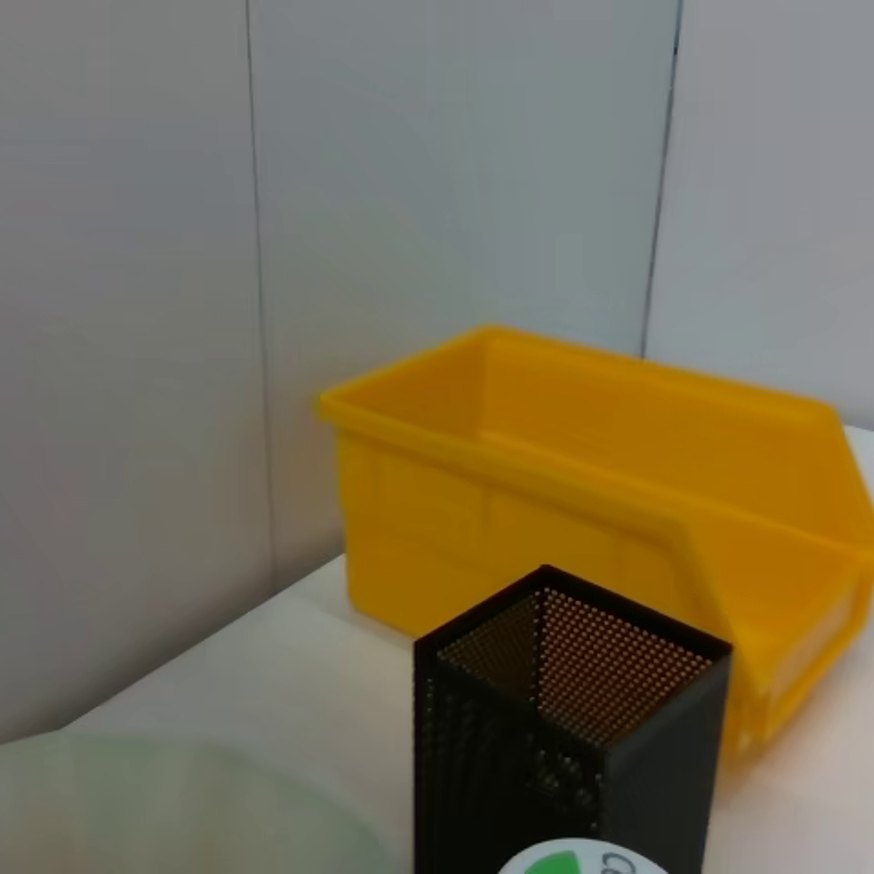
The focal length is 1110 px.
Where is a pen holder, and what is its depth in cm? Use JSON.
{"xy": [572, 747], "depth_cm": 31.1}
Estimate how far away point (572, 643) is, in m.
0.391
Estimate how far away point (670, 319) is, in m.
0.829
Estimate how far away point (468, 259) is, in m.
0.658
